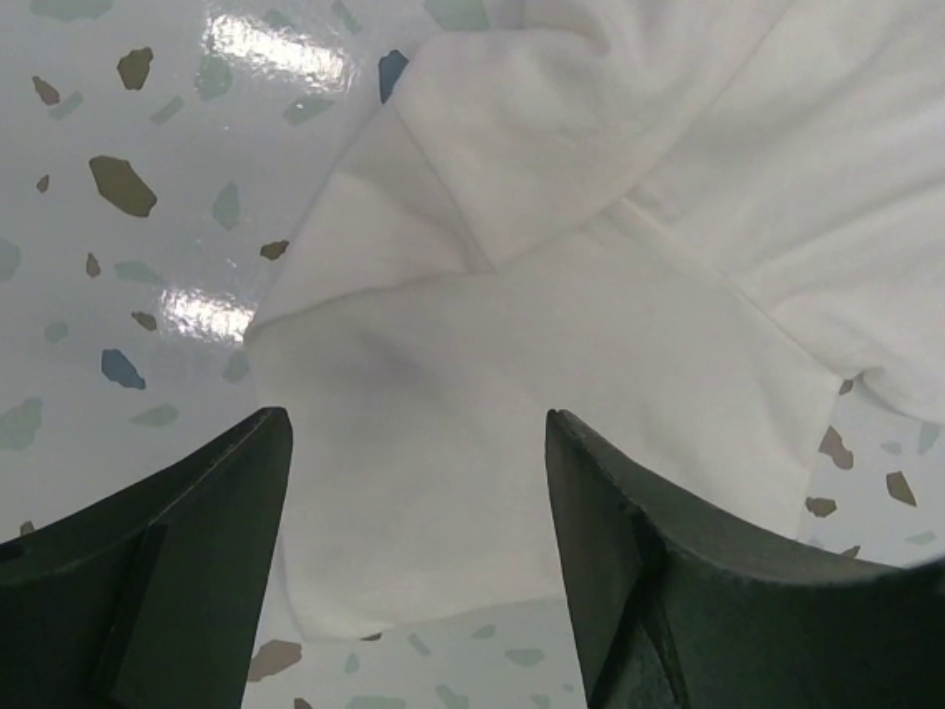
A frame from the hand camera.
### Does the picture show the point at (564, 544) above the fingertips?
nope

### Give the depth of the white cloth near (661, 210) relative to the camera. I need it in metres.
0.204

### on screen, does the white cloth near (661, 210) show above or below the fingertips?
above

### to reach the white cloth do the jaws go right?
yep

